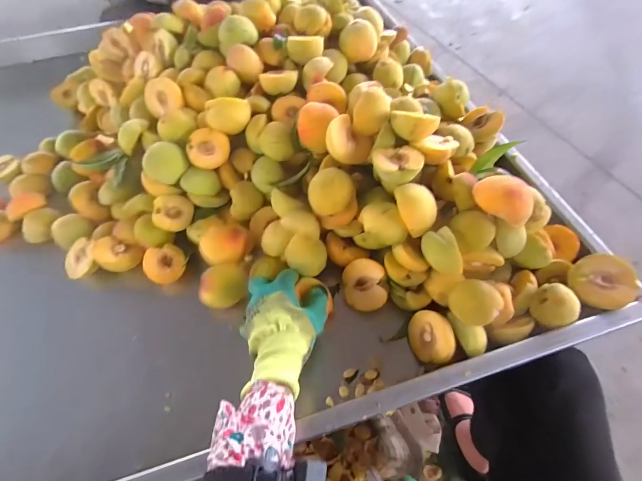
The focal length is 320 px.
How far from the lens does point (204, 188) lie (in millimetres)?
502

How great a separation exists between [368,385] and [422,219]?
0.719 feet

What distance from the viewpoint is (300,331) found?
358mm

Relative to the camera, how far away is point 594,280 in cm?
40.7

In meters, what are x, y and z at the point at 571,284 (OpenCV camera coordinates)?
(0.331, 0.058, 0.421)

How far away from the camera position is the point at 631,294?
0.398 metres

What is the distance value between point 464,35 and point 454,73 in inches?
18.32

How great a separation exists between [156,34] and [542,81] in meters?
1.486

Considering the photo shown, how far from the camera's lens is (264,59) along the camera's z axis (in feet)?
1.833

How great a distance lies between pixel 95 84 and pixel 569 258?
2.991 feet

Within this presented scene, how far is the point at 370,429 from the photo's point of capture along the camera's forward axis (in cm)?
67.0

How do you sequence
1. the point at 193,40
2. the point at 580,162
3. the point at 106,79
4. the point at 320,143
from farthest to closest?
the point at 580,162 > the point at 106,79 > the point at 193,40 > the point at 320,143

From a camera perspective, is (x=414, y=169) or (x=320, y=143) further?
(x=320, y=143)

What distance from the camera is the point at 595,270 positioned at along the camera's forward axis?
1.345 feet

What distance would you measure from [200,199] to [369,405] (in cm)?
38.1

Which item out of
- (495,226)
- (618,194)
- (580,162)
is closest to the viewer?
(495,226)

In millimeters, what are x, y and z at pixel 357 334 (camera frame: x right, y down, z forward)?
(51, 132, 443)

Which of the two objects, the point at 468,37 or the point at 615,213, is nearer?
the point at 615,213

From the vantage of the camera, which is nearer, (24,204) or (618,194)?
(24,204)

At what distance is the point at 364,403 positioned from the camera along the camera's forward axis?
346mm

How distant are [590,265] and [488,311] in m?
0.167

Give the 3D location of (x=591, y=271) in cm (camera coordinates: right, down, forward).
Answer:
(35.0, 4.0, 41.1)

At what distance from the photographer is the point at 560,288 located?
392 millimetres
